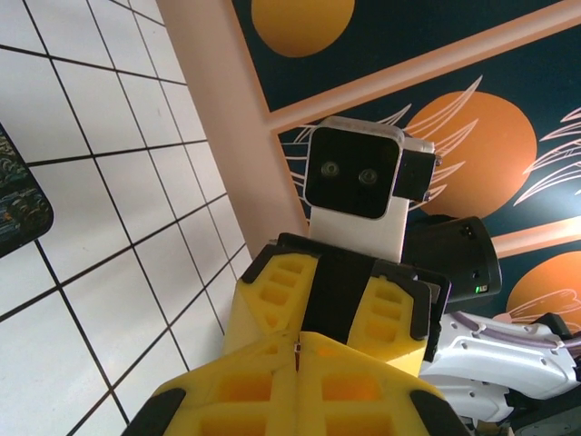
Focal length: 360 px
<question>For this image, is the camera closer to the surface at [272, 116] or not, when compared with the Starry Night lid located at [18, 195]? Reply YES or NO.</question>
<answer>NO</answer>
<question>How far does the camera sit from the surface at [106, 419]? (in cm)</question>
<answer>29.5 cm</answer>
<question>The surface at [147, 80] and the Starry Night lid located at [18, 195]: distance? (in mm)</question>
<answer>370 mm</answer>
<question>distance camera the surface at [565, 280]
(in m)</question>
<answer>0.687 m</answer>
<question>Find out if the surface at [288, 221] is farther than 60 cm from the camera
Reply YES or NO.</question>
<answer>YES</answer>
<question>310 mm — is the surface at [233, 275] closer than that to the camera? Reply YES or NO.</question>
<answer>NO</answer>
